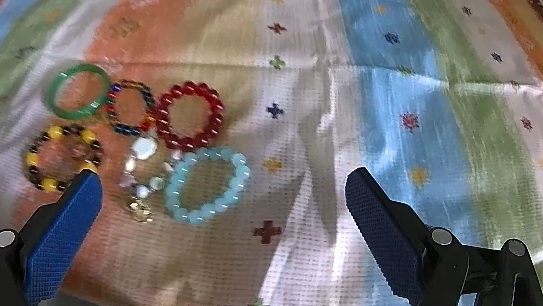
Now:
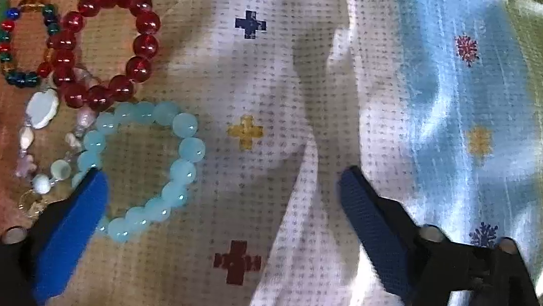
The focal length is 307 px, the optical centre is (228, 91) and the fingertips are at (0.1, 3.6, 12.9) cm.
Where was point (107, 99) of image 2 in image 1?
[193, 145]
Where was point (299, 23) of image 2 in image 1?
[302, 110]
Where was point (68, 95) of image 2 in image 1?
[169, 141]
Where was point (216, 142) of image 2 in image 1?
[256, 170]
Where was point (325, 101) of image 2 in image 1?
[316, 151]
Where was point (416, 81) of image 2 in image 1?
[371, 140]
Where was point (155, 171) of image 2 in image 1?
[218, 186]
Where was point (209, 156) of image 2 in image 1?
[251, 177]
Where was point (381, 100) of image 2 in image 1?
[348, 150]
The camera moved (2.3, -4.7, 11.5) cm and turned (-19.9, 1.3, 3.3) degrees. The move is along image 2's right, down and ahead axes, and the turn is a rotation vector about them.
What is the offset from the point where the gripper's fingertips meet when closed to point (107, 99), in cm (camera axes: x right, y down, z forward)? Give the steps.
Match in image 1: (193, 145)
Lens distortion: small
With the camera's turn undone = (193, 145) rotated by (19.9, -1.3, -3.3) degrees = (186, 39)
Disparity in x = 186 − 107 = 79 px
Pixels from centre = 186 − 228 = -42 px
Depth = (focal length × move right − pixels from centre × move ahead) ÷ disparity = (307 × 2.3 − (-42) × 11.5) ÷ 79 = (706.1 − (-483)) ÷ 79 = 1189.1 ÷ 79 = 15.1 cm
Right of the camera ≈ -6.3 cm
Down from the camera ≈ 0.4 cm
Offset = (right, down, depth) − fingertips = (-6.3, 0.4, 15.1) − (0.1, 3.6, 12.9) = (-6.4, -3.2, 2.2) cm
Would the fingertips close on that exact spot? no
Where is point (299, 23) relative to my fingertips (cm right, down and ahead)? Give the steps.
Match in image 1: (302, 110)
Lens distortion: too large to triangulate
Depth ≈ 15.3 cm
Right of the camera ≈ 3.7 cm
Down from the camera ≈ -3.5 cm
Offset = (right, down, depth) − fingertips = (3.7, -3.5, 15.3) − (0.1, 3.6, 12.9) = (3.6, -7.1, 2.4) cm
Would the fingertips close on that exact spot? no
